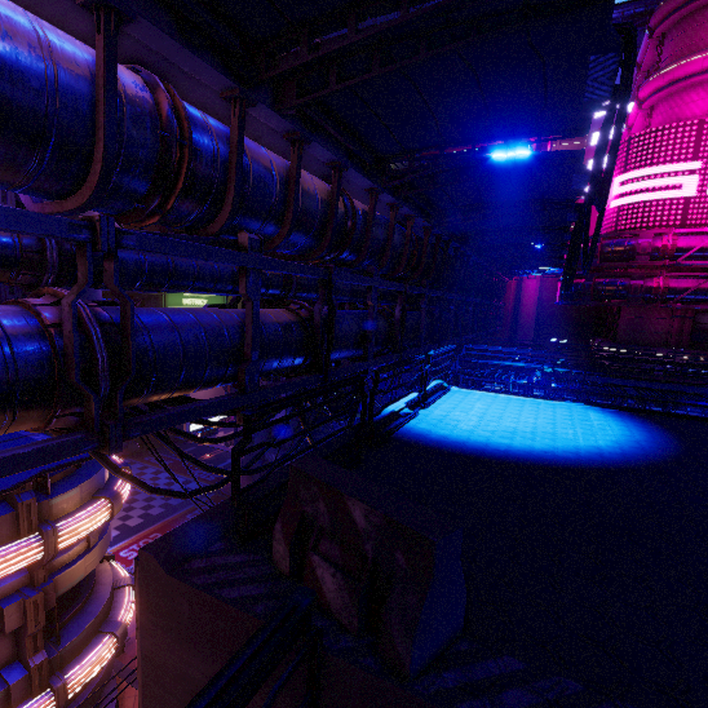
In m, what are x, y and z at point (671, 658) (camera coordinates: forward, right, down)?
(2.81, 2.12, 2.05)

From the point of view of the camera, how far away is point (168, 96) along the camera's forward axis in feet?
16.4

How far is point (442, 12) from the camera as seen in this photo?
16.6 ft

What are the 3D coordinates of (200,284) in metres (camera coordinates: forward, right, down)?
(6.82, -2.57, -1.14)

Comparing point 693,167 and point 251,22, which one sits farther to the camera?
point 693,167

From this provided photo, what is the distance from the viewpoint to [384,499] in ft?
9.53

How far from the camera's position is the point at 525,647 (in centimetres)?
278

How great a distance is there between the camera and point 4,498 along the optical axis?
32.6ft

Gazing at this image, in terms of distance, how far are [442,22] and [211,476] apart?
3697 cm

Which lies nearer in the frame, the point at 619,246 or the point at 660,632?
the point at 660,632

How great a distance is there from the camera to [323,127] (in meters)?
7.48

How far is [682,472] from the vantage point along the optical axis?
20.9 feet

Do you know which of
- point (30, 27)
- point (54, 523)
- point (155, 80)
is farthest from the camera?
point (54, 523)

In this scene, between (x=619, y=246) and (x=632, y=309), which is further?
(x=632, y=309)

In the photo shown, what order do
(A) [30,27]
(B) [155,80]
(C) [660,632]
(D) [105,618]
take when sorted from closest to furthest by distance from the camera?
(C) [660,632]
(A) [30,27]
(B) [155,80]
(D) [105,618]

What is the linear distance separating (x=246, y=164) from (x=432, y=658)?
645 centimetres

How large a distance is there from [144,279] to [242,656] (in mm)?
5430

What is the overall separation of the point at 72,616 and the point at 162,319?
1263cm

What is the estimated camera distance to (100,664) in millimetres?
11936

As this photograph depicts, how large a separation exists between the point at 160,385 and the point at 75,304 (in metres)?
1.71

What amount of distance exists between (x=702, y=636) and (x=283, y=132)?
26.0 feet

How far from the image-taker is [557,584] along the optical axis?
11.4ft

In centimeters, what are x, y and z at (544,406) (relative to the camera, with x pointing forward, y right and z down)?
(1028, 460, 130)
